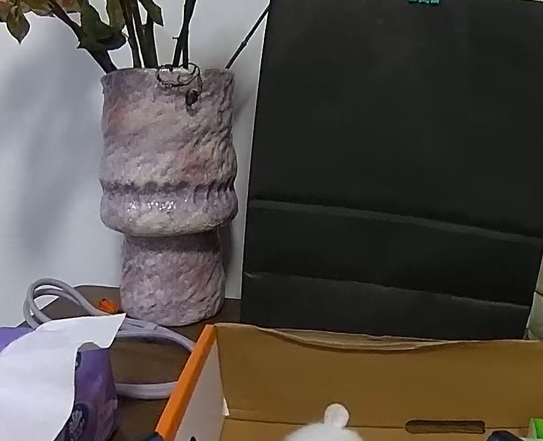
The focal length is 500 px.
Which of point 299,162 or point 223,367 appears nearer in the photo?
point 223,367

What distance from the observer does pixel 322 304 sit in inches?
16.84

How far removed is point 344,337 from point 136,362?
191 mm

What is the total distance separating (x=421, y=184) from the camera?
39.8 cm

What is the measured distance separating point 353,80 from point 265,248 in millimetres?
161

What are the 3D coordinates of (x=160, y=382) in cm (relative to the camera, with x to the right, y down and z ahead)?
(-8.8, 12.3, 36.8)

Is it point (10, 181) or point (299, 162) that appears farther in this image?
point (10, 181)

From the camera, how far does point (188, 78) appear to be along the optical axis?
41.1cm

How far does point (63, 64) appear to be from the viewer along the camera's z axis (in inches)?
22.15

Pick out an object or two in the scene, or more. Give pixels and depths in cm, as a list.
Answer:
- purple tissue pack (3,406): 20.9 cm

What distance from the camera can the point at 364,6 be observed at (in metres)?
0.390

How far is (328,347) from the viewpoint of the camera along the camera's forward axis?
12.02 inches

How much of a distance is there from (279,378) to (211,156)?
0.702 ft

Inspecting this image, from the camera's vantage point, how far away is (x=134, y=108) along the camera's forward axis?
1.361ft

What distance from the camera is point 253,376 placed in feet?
1.034

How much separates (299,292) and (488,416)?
192 mm

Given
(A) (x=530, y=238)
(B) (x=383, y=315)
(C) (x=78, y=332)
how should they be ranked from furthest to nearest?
1. (B) (x=383, y=315)
2. (A) (x=530, y=238)
3. (C) (x=78, y=332)

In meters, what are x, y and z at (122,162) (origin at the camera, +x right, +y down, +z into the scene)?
(-0.132, -0.054, 0.429)
